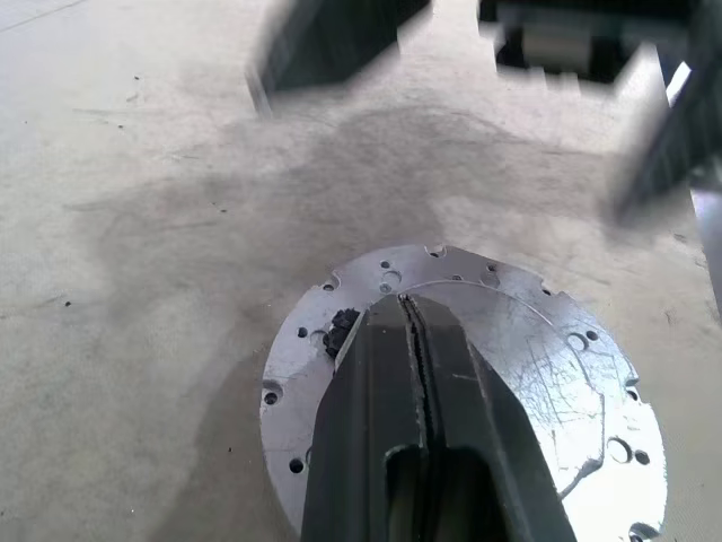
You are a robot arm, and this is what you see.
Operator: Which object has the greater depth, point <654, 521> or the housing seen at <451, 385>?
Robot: Point <654, 521>.
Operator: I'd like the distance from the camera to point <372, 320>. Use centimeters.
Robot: Around 8.6 centimeters.
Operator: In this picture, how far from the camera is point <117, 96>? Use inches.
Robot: Around 8.5 inches.
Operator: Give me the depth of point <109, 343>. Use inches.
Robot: Around 5.2 inches.
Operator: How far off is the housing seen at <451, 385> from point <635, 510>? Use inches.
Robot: Around 2.3 inches.
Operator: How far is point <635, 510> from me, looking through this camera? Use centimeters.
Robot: Around 9.0 centimeters.
